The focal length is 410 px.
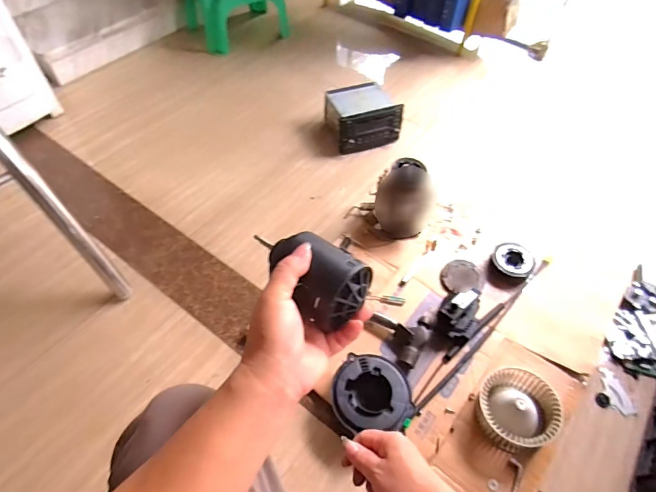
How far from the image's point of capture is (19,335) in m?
0.934

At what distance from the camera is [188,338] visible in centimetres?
92.8

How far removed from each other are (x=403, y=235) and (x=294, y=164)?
0.440m

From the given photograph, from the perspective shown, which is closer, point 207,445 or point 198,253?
point 207,445

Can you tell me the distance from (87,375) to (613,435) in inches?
43.44

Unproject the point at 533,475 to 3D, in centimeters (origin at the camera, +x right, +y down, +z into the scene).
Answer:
(38.2, 42.7, 77.1)

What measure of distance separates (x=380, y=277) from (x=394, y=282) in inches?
1.42

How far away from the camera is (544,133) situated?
60.51 inches

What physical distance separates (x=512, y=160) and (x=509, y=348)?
2.512 ft

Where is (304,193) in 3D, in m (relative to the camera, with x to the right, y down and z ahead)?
(-0.069, -0.155, 1.220)

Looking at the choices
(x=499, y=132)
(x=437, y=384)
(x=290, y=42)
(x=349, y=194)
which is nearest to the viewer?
(x=437, y=384)

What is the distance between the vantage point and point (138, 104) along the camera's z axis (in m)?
1.518

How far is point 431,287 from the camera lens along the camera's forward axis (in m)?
1.011

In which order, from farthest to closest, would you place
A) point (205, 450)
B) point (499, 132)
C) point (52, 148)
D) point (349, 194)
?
point (499, 132)
point (52, 148)
point (349, 194)
point (205, 450)

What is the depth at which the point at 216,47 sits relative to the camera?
5.479 ft

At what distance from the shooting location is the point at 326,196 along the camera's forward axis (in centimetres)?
120.6

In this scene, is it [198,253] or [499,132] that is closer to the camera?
[198,253]

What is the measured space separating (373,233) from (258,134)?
571 mm

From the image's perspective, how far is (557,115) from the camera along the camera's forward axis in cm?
159.0

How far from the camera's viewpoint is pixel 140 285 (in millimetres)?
1011

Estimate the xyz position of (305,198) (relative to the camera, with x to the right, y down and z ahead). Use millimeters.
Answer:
(-65, -140, 1209)

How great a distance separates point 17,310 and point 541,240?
132.3cm

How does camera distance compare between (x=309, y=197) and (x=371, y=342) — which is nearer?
(x=371, y=342)
